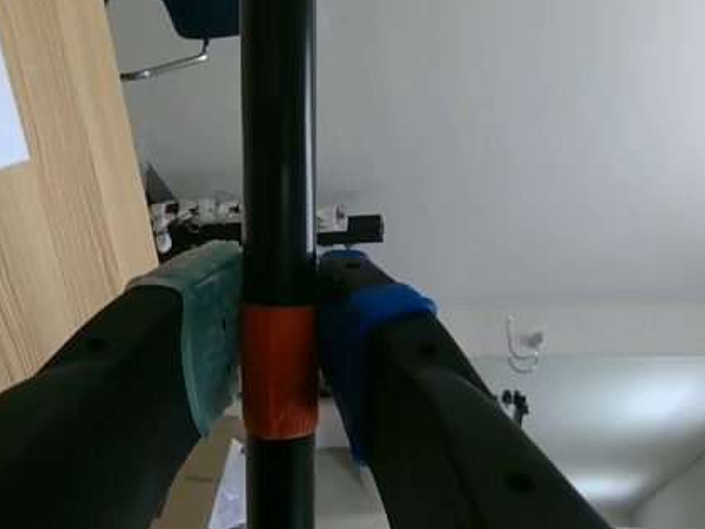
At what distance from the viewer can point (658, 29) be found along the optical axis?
1.43 metres

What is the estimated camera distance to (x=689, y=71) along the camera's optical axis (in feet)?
4.97

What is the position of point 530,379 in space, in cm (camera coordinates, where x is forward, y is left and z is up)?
(249.5, -67.1, -43.4)

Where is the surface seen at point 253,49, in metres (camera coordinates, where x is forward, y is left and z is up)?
(0.109, 0.017, 0.036)

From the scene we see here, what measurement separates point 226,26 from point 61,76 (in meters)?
0.51

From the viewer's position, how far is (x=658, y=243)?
212.3cm

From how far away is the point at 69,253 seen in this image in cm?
53.0

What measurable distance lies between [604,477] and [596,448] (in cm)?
10.1

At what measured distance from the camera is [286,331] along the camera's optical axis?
0.11 meters

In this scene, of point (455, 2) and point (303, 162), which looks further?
point (455, 2)

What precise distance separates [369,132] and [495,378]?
1194mm

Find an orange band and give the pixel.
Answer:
(280, 368)

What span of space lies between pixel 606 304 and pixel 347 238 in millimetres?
1168

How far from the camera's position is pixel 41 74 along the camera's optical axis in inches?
19.63

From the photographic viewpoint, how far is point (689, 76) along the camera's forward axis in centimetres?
152.9

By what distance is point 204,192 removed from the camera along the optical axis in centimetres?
208.8

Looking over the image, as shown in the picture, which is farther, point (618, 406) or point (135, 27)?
point (618, 406)

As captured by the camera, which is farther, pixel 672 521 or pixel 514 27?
pixel 672 521
